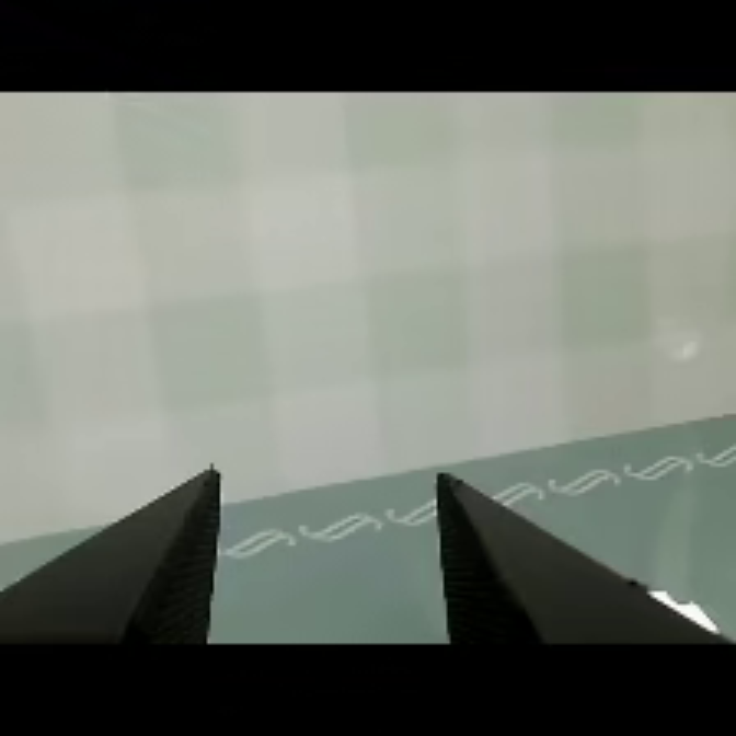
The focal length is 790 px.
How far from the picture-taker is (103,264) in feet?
0.88

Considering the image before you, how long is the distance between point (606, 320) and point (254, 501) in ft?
0.51

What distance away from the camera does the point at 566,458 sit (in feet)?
1.05

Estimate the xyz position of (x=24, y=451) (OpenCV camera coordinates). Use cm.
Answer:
(-11.0, 2.5, 27.3)

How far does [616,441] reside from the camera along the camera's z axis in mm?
325

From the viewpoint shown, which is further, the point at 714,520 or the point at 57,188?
the point at 714,520

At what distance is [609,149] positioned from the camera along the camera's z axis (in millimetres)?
300

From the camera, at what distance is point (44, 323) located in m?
0.27

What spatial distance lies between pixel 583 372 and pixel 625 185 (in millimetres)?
74

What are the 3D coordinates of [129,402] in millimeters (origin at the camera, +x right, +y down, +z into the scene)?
(-75, 8, 278)

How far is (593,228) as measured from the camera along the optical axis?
0.999 feet

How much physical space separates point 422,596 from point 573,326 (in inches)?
4.87

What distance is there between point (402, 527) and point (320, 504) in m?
0.04

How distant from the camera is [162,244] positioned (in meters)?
0.27

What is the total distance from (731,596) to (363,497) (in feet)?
0.59

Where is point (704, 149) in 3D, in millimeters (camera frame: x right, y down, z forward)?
(142, -91, 309)

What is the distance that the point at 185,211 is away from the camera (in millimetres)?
270

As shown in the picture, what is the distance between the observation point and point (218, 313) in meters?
0.28

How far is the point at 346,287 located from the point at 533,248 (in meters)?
0.07
